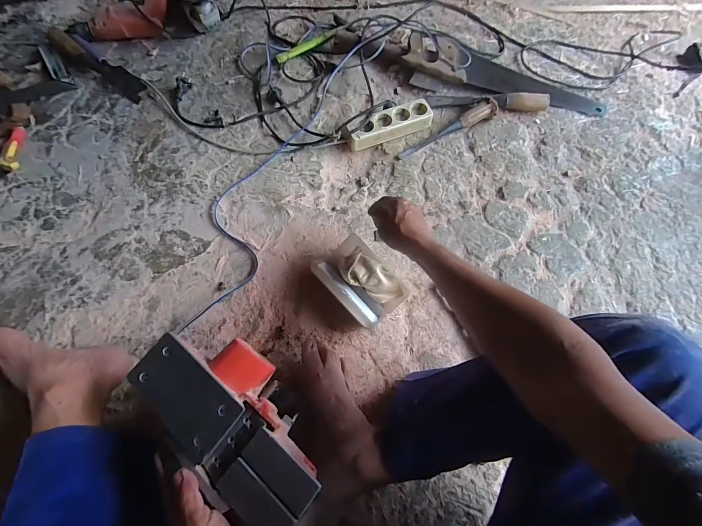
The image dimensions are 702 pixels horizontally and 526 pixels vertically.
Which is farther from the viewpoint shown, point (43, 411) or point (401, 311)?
point (401, 311)

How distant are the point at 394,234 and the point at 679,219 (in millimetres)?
635

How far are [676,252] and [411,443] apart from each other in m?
0.65

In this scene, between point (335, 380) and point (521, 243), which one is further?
point (521, 243)

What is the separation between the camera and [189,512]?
33.8 cm

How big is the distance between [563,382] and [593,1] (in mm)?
1263

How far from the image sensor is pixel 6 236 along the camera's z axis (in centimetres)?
65.1

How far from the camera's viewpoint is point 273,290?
615 millimetres

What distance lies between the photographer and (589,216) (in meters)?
0.70

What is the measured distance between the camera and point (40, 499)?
364 millimetres

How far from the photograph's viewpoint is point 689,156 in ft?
2.52

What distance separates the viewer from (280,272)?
0.63 metres

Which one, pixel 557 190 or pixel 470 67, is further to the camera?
pixel 470 67

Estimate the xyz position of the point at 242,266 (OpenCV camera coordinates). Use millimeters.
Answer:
(-203, 8, 633)

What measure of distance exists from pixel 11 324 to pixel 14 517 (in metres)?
0.35

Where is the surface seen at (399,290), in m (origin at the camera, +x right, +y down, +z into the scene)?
(0.087, 0.050, 0.611)

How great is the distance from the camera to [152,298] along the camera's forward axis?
1.976ft

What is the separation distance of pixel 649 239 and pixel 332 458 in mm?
730

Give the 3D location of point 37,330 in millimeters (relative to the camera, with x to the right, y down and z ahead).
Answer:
(-529, 115, 569)

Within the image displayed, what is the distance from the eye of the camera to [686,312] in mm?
618

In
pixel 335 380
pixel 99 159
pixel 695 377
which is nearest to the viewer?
pixel 695 377

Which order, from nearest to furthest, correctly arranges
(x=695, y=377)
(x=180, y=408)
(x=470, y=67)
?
(x=695, y=377) → (x=180, y=408) → (x=470, y=67)

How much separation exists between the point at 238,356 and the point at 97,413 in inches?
9.14
